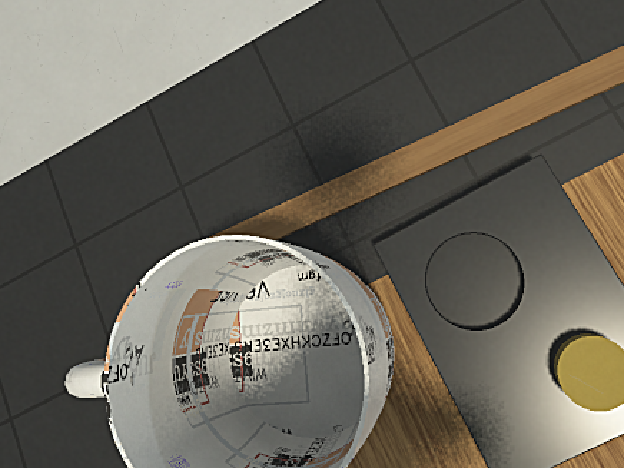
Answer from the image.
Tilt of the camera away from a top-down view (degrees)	16
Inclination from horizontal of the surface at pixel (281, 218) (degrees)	0
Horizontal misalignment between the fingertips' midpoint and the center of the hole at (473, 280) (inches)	2
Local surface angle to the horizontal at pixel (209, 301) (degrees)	85
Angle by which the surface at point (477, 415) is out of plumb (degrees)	90
